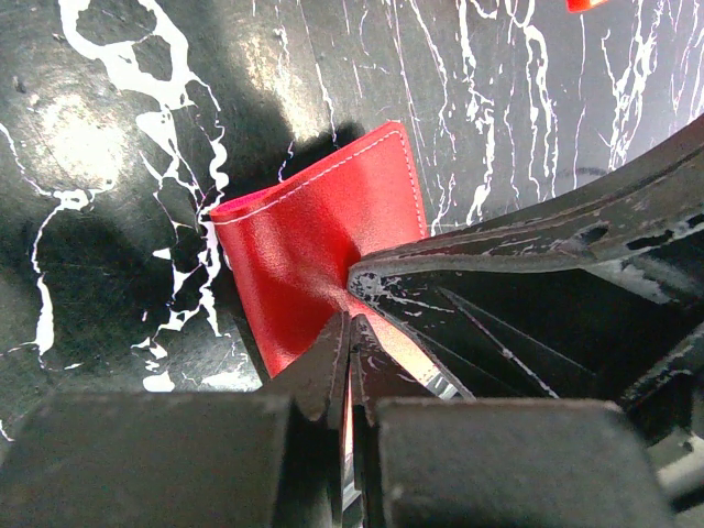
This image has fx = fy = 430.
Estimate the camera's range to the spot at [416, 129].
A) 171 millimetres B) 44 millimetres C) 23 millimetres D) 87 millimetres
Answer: A
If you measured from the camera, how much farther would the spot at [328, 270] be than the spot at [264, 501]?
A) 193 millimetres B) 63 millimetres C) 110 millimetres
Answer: C
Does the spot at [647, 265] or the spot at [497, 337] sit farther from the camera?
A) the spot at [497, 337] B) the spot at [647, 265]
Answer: A
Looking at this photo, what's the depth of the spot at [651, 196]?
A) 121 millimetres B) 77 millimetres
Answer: B
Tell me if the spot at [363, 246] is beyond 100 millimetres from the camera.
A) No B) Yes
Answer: B
